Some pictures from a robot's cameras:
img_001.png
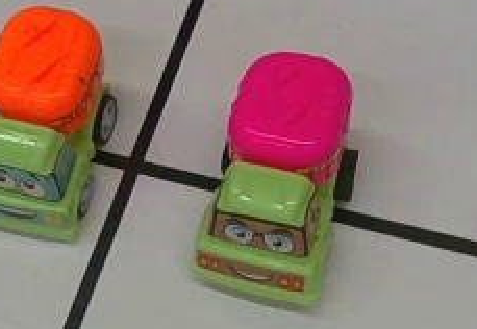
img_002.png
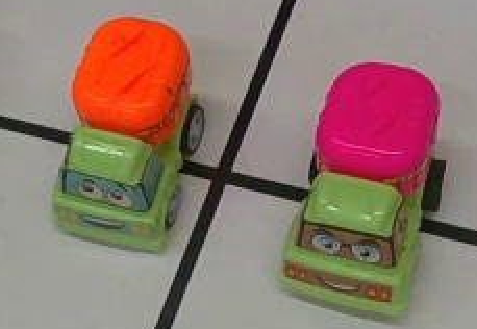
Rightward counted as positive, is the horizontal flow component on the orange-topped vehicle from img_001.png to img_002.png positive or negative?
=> positive
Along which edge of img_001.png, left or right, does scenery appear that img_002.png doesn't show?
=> right
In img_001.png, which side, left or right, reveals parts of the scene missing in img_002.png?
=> right
